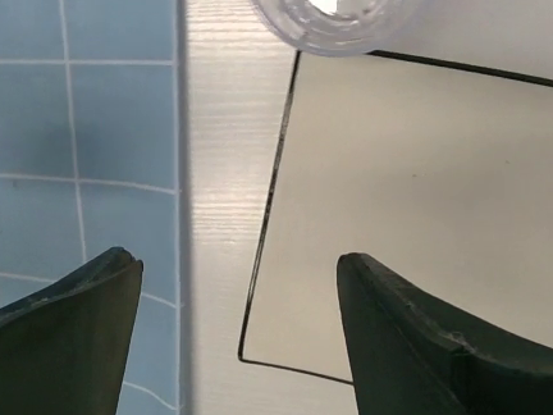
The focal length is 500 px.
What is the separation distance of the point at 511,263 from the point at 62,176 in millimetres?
307

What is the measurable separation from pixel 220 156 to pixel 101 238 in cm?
11.2

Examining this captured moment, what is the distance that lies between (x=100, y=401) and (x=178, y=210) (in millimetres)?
239

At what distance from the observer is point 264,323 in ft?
1.18

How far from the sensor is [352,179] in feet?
1.05

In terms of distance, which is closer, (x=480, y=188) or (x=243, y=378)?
(x=480, y=188)

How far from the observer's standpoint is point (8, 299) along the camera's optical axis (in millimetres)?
390

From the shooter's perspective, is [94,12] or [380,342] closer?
[380,342]

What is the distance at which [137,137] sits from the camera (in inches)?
13.18

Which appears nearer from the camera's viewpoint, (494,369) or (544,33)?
(494,369)

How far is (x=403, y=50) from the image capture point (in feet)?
0.97

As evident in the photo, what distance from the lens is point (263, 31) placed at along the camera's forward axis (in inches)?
11.95

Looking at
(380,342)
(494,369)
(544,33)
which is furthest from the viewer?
(544,33)

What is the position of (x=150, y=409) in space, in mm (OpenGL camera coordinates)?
(-101, -161, -398)

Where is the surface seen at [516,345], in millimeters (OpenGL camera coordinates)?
(38, -22, -82)

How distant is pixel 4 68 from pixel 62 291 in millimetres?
296

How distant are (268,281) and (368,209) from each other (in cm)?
8.5

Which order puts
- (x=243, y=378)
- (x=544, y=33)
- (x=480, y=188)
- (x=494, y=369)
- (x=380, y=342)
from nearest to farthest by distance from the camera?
(x=494, y=369)
(x=380, y=342)
(x=544, y=33)
(x=480, y=188)
(x=243, y=378)

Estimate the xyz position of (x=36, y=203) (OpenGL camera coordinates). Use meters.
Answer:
(-0.178, 0.003, -0.361)

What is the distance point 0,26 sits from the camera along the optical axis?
327mm

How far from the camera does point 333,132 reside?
314 mm

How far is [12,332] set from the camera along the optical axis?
3.19 inches

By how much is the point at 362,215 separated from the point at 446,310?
0.754 ft
